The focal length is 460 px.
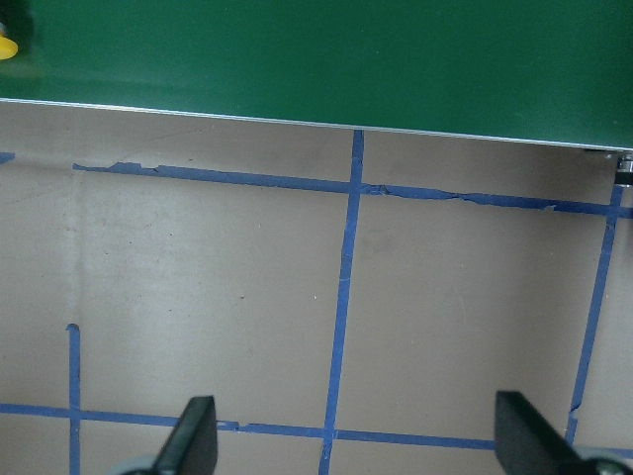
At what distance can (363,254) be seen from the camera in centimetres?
42.2

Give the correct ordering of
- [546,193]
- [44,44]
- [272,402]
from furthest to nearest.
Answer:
1. [272,402]
2. [546,193]
3. [44,44]

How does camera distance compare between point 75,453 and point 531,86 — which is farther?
point 75,453

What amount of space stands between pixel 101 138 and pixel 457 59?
301 millimetres

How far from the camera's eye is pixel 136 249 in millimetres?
420

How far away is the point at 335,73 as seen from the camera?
0.327 m

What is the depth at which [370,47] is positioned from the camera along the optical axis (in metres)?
0.326

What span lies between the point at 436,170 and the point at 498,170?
5.6 cm

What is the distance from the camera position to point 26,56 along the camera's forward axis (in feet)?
1.064

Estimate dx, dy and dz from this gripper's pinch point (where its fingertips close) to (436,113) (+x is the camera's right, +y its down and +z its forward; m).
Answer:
(0.073, -0.148, 0.170)

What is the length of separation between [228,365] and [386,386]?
0.153m

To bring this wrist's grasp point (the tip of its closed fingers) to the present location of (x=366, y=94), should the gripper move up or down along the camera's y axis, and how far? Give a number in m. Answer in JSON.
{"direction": "up", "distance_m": 0.161}

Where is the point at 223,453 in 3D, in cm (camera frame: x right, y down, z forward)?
(-9.4, 21.4, 45.8)

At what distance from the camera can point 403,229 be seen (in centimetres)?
41.8

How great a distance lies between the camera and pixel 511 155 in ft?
1.331

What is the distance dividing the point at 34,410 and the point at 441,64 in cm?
48.4

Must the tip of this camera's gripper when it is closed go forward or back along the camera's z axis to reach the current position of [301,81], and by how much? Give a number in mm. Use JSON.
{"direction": "forward", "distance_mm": 167}

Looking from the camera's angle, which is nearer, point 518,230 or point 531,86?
point 531,86

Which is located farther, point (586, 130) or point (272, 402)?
point (272, 402)

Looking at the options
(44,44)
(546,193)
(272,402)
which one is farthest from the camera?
(272,402)

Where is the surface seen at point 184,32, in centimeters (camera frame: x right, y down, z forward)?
(-9.4, -14.6, 32.4)

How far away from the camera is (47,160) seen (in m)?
0.404

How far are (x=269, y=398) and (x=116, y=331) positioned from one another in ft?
0.523

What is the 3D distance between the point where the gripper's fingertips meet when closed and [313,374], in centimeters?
29.3

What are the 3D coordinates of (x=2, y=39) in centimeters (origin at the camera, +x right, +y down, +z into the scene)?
(-21.5, -13.6, 31.1)

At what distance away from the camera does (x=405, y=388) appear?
44.7 cm

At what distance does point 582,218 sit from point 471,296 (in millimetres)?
122
